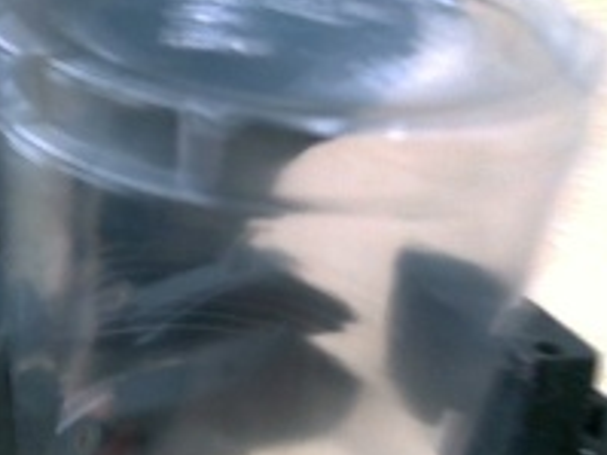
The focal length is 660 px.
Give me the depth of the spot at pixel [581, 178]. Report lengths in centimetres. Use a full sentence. Looking through the camera, the spot at pixel [581, 178] is about 34.2 centimetres away.
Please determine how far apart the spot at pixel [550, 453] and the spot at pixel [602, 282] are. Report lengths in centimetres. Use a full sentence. In the real scene, the spot at pixel [550, 453] and the spot at pixel [602, 282] are separated by 23.0 centimetres, point to point.
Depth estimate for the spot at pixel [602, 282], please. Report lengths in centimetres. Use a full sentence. The spot at pixel [602, 282] has a depth from the camera of 29.5 centimetres.
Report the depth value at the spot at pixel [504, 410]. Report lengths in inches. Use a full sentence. From the viewpoint of this photo, the spot at pixel [504, 410] is 3.3 inches away.
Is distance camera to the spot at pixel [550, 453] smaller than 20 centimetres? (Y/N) Y.
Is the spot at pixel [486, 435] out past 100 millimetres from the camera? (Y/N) N.
